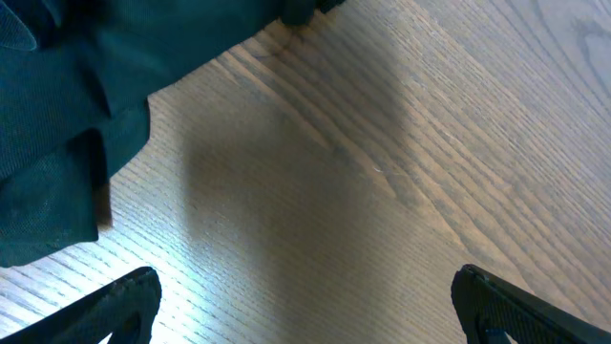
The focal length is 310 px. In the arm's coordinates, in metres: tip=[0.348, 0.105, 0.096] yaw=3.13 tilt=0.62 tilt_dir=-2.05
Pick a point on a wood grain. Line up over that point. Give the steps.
Wood grain: pixel (376, 152)
Spot straight below the gripper: (254, 240)
Error right in the picture ≈ 0.087 m
Error up in the picture ≈ 0.060 m
Picture right, in the arm's axes = (cos(yaw), sin(yaw)) = (cos(3.13), sin(3.13)) = (-1.000, 0.012)
Picture up, in the arm's axes = (-sin(yaw), cos(yaw)) = (-0.012, -1.000)
Move = error right × picture right + error up × picture up = 0.087 × (-1.000, 0.012) + 0.060 × (-0.012, -1.000) = (-0.088, -0.059) m
Target = tip + move = (0.348, 0.105) + (-0.088, -0.059) = (0.260, 0.046) m
Length of the move = √((-0.088)² + (-0.059)²) = 0.106 m
Already lined up (within 0.02 m)? 0.106 ≥ 0.02, so no
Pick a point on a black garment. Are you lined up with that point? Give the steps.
Black garment: pixel (94, 53)
Spot straight below the gripper: (254, 240)
Error right in the picture ≈ -0.088 m
Error up in the picture ≈ 0.100 m
Picture right, in the arm's axes = (cos(yaw), sin(yaw)) = (cos(3.13), sin(3.13)) = (-1.000, 0.012)
Picture up, in the arm's axes = (-sin(yaw), cos(yaw)) = (-0.012, -1.000)
Move = error right × picture right + error up × picture up = -0.088 × (-1.000, 0.012) + 0.100 × (-0.012, -1.000) = (0.087, -0.101) m
Target = tip + move = (0.348, 0.105) + (0.087, -0.101) = (0.435, 0.004) m
Length of the move = √(0.087² + (-0.101)²) = 0.133 m
Lined up (within 0.02 m)? 0.133 ≥ 0.02, so no
